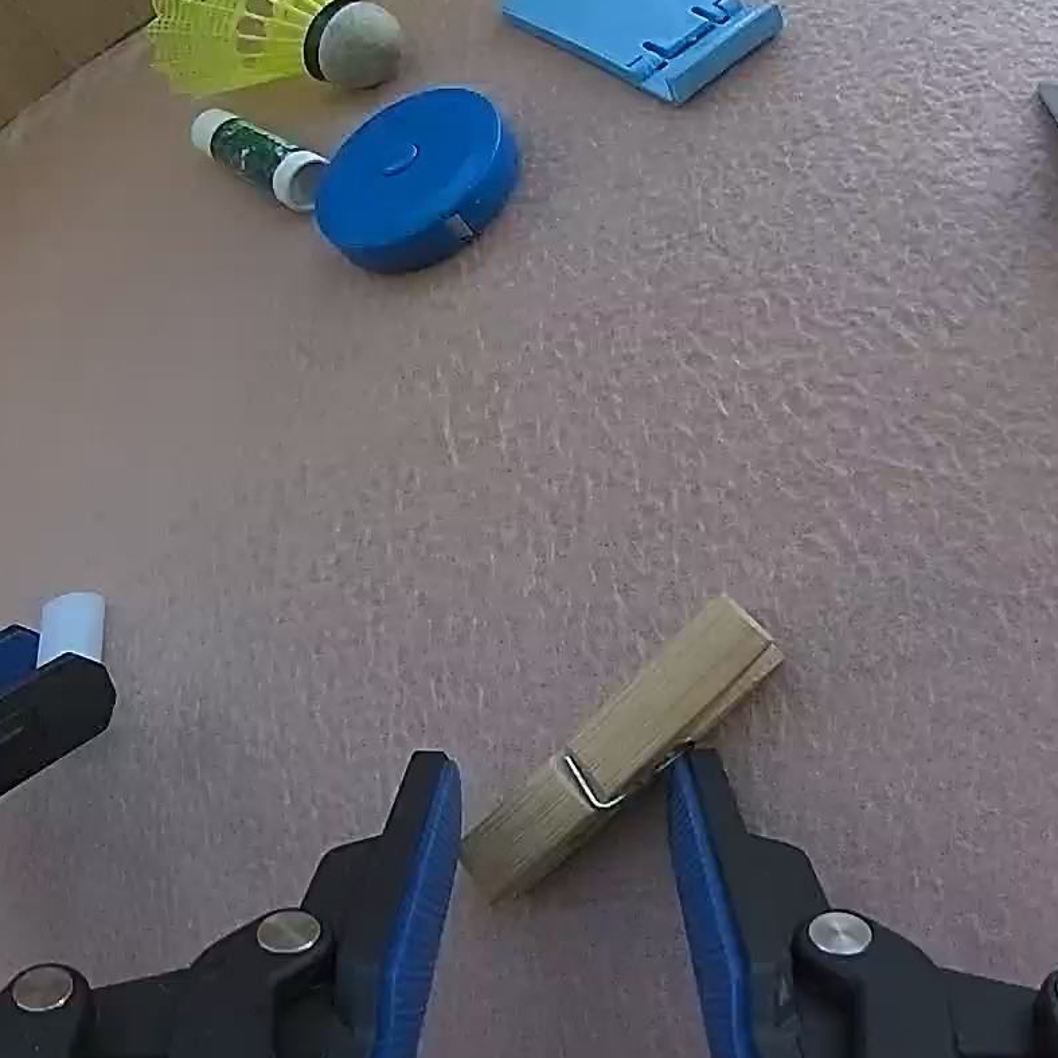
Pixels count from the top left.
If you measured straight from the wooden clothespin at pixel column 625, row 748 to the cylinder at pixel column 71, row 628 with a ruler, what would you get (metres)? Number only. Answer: 0.142
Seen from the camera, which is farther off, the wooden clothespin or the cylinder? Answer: cylinder
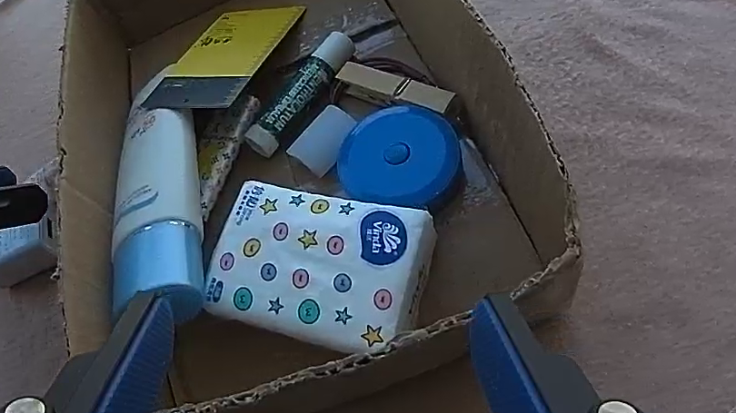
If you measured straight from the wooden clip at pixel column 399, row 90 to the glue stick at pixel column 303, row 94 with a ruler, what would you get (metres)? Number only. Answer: 0.045
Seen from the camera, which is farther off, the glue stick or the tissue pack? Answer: glue stick
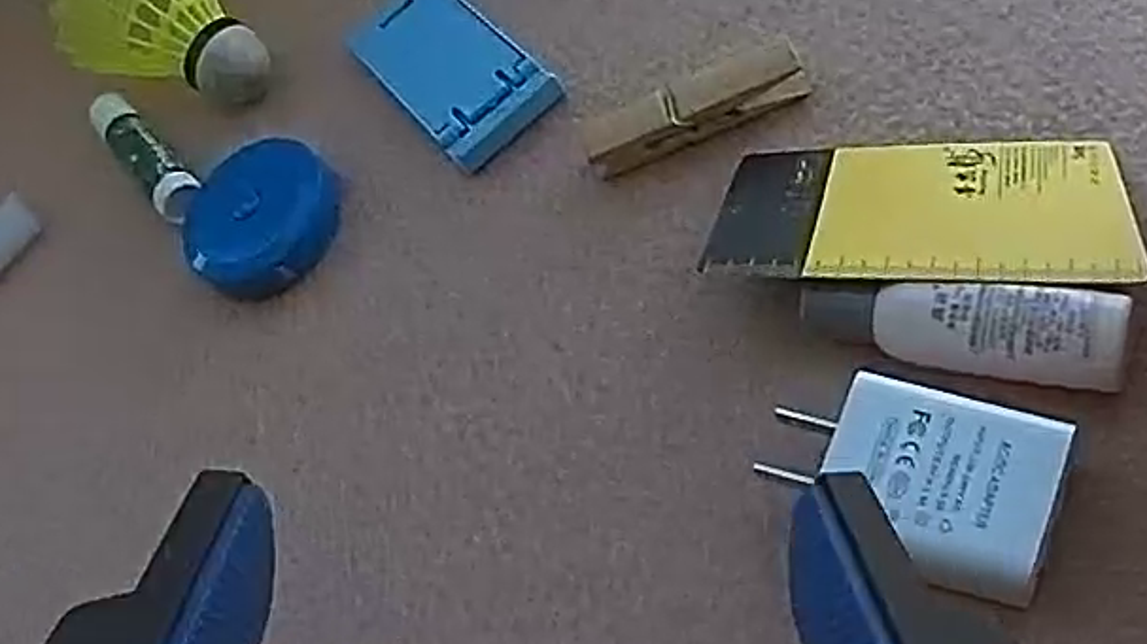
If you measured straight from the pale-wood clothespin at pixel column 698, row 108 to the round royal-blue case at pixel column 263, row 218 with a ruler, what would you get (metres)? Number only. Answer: 0.128
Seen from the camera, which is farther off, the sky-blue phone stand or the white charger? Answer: sky-blue phone stand
